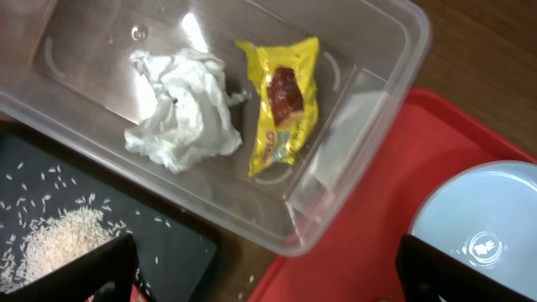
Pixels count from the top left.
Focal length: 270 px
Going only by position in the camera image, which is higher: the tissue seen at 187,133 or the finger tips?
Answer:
The tissue seen at 187,133
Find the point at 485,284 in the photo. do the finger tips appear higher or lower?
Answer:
Higher
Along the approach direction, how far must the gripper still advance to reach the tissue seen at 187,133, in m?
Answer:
0.121m
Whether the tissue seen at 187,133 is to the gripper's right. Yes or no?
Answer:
No
